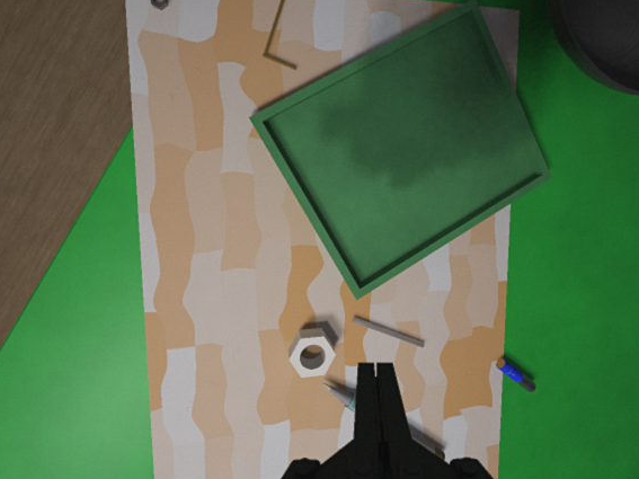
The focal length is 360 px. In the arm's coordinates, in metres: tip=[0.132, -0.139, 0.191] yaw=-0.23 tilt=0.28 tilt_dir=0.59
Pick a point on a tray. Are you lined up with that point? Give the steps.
Tray: pixel (405, 147)
Where the gripper would land: (322, 274)
Offset right in the picture: about 0.068 m
Offset up in the picture: about 0.104 m
Picture right, in the arm's axes = (cos(yaw), sin(yaw)) = (cos(-0.23), sin(-0.23)) = (0.974, -0.228)
Picture up, in the arm's axes = (-sin(yaw), cos(yaw)) = (0.228, 0.974)
Move = offset right * picture right + offset up * picture up = 0.068 * (0.974, -0.228) + 0.104 * (0.228, 0.974) = (0.090, 0.086) m
Goal = tip + move = (0.132, -0.139) + (0.090, 0.086) = (0.222, -0.053) m
Distance to move = sqrt(0.090^2 + 0.086^2) = 0.124 m
Lined up (within 0.02 m)? 0.124 >= 0.02, so no
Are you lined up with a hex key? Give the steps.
Hex key: pixel (276, 21)
Where the gripper would land: (322, 274)
Offset right in the picture: about -0.034 m
Offset up in the picture: about 0.194 m
Picture right, in the arm's axes = (cos(yaw), sin(yaw)) = (cos(-0.23), sin(-0.23)) = (0.974, -0.228)
Picture up, in the arm's axes = (-sin(yaw), cos(yaw)) = (0.228, 0.974)
Move = offset right * picture right + offset up * picture up = -0.034 * (0.974, -0.228) + 0.194 * (0.228, 0.974) = (0.011, 0.197) m
Goal = tip + move = (0.132, -0.139) + (0.011, 0.197) = (0.143, 0.058) m
Distance to move = sqrt(0.011^2 + 0.197^2) = 0.197 m
Lined up (within 0.02 m)? 0.197 >= 0.02, so no
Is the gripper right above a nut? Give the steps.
Nut: pixel (311, 363)
Where the gripper would land: (322, 274)
Offset right in the picture: about -0.011 m
Offset up in the picture: about -0.072 m
Picture right, in the arm's axes = (cos(yaw), sin(yaw)) = (cos(-0.23), sin(-0.23)) = (0.974, -0.228)
Picture up, in the arm's axes = (-sin(yaw), cos(yaw)) = (0.228, 0.974)
Move = offset right * picture right + offset up * picture up = -0.011 * (0.974, -0.228) + (-0.072) * (0.228, 0.974) = (-0.027, -0.068) m
Goal = tip + move = (0.132, -0.139) + (-0.027, -0.068) = (0.105, -0.207) m
Distance to move = sqrt((-0.027)^2 + (-0.068)^2) = 0.073 m
Lined up (within 0.02 m)? 0.073 >= 0.02, so no
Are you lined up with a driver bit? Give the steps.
Driver bit: pixel (388, 331)
Where the gripper would land: (322, 274)
Offset right in the picture: about 0.055 m
Offset up in the picture: about -0.053 m
Picture right, in the arm's axes = (cos(yaw), sin(yaw)) = (cos(-0.23), sin(-0.23)) = (0.974, -0.228)
Picture up, in the arm's axes = (-sin(yaw), cos(yaw)) = (0.228, 0.974)
Move = offset right * picture right + offset up * picture up = 0.055 * (0.974, -0.228) + (-0.053) * (0.228, 0.974) = (0.041, -0.064) m
Goal = tip + move = (0.132, -0.139) + (0.041, -0.064) = (0.173, -0.203) m
Distance to move = sqrt(0.041^2 + (-0.064)^2) = 0.076 m
Lined up (within 0.02 m)? 0.076 >= 0.02, so no
